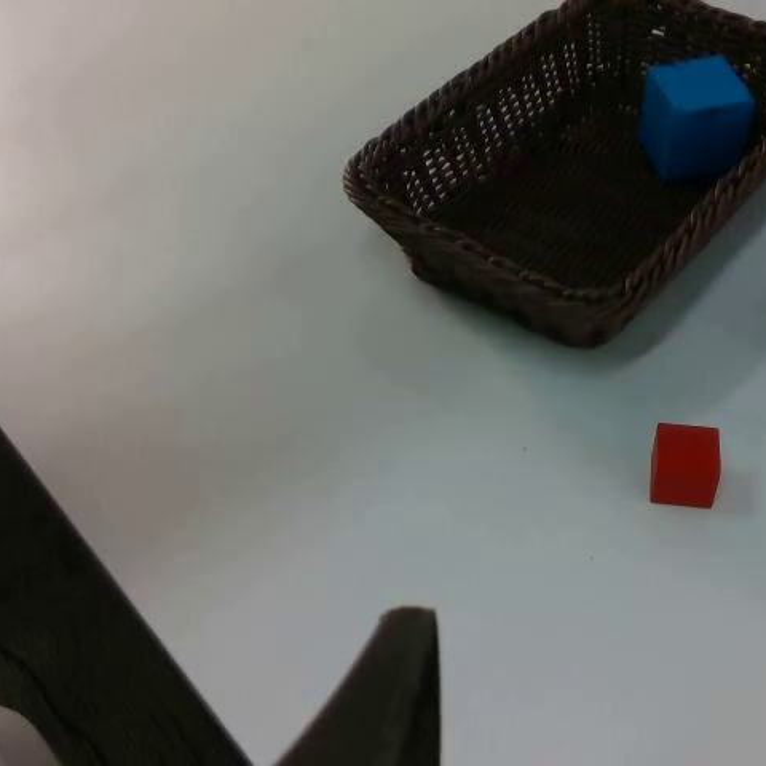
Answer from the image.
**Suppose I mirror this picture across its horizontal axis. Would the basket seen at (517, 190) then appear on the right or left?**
Right.

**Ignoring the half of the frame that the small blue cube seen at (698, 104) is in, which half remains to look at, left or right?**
Left.

